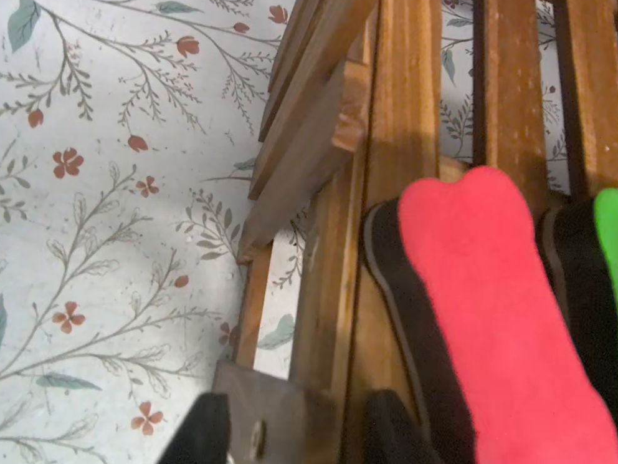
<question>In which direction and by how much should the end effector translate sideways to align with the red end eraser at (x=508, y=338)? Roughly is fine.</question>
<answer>right: 5 cm</answer>
